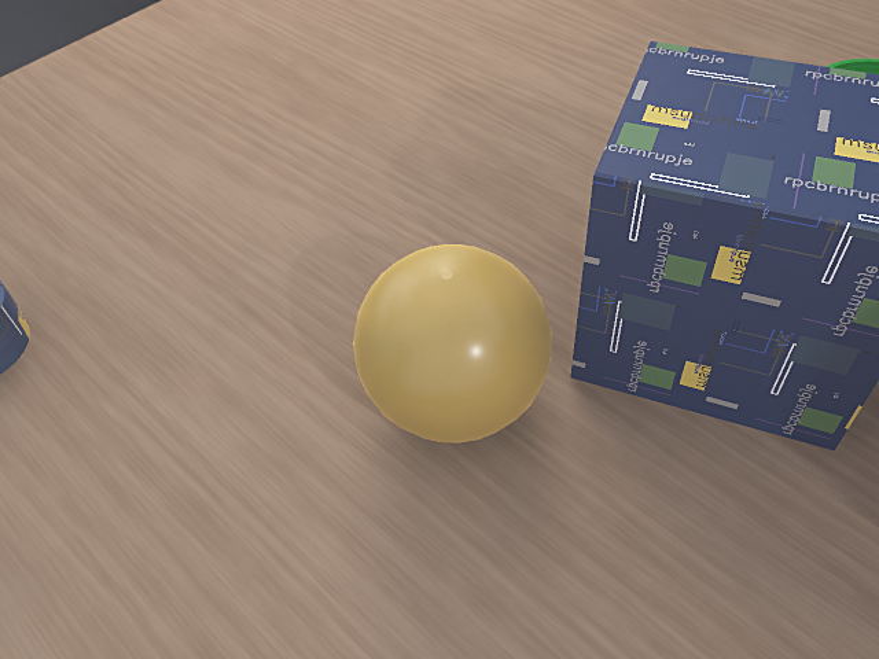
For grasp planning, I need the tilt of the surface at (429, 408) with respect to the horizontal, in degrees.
77

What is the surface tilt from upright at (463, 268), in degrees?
80

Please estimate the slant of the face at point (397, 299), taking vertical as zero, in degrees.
60

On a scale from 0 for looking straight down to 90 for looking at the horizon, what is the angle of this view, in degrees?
40

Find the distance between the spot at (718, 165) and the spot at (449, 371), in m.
0.096

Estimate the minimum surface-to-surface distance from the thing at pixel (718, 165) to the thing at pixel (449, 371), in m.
0.010

